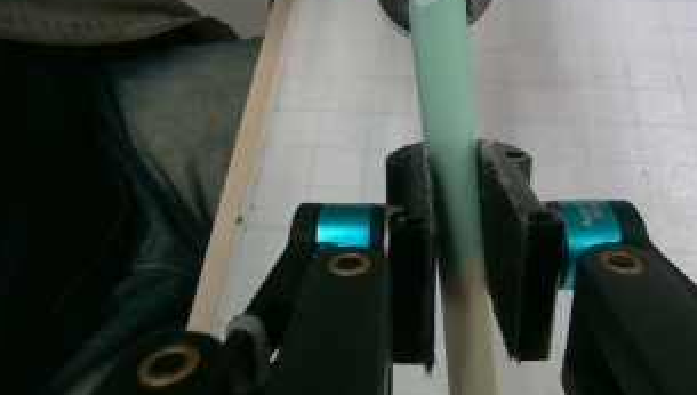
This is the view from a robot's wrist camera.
Compute the depth of the surface at (586, 387) in camera coordinates. Report lengths in cm. Use a full sentence. The range from the camera to the surface at (586, 387) is 6.8 centimeters.
Let me check the distance from the surface at (453, 297) to the surface at (428, 158). Report lengths in cm. Use a full sentence. The distance of the surface at (453, 297) from the surface at (428, 158) is about 2.8 centimeters.
Work out how far the surface at (282, 192) is from the camera's viewpoint. Report lengths in cm. Use a full sentence. The surface at (282, 192) appears at a camera distance of 21.6 centimeters.
